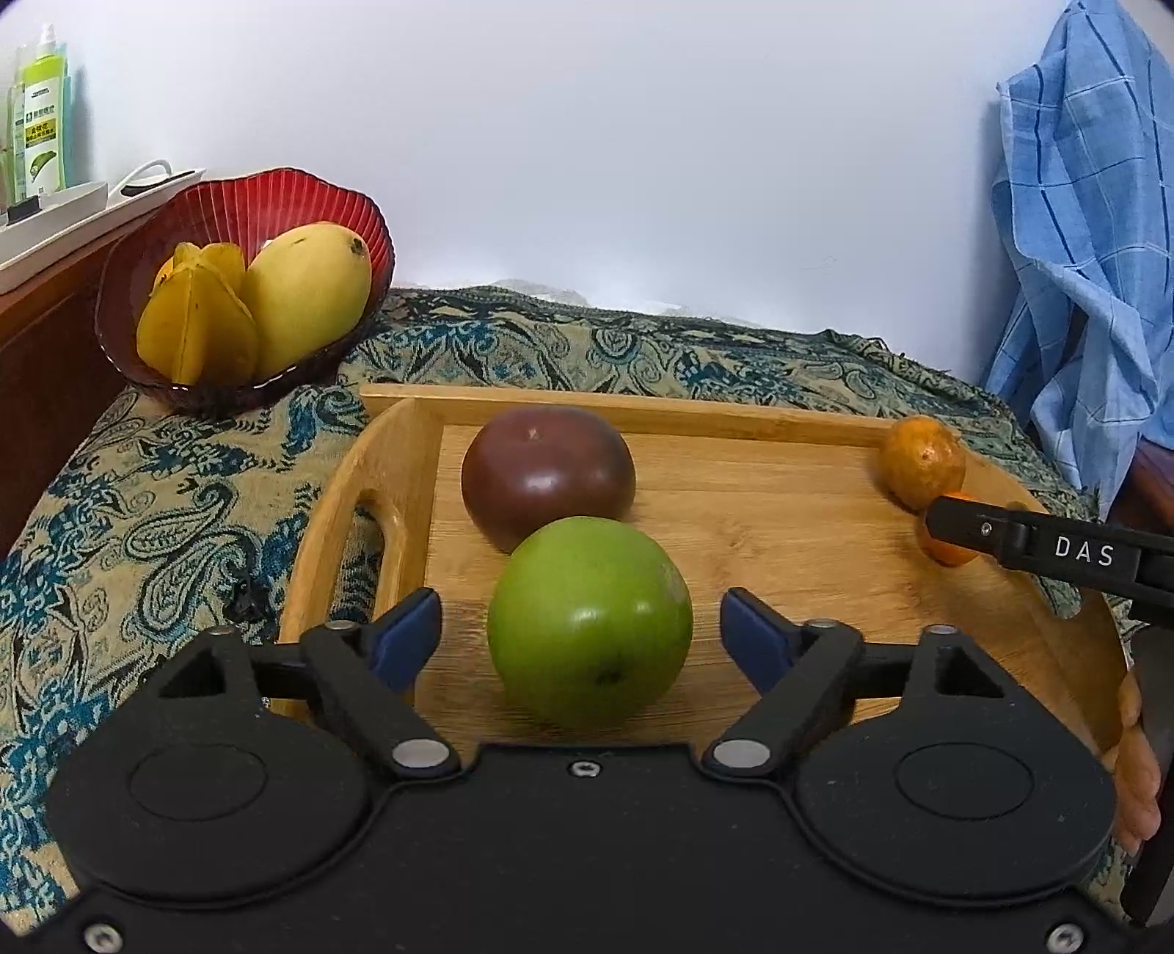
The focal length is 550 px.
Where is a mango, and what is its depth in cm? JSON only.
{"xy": [305, 292], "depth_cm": 26.3}
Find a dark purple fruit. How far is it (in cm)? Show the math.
Location: (545, 478)
Edges: (462, 494), (627, 446)
Apparent span = sqrt((627 - 462)**2 + (494 - 446)**2) = 172 px
True span ~ 6.3 cm
Depth = focal length * true span / apparent span = 550 * 6.3 / 172 = 20.1 cm
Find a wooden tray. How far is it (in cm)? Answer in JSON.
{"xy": [769, 514], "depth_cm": 24.7}
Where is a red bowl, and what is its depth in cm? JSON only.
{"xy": [308, 212], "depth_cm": 34.8}
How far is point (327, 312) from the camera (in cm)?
27.6
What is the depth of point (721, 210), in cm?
50.1
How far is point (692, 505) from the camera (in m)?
0.24
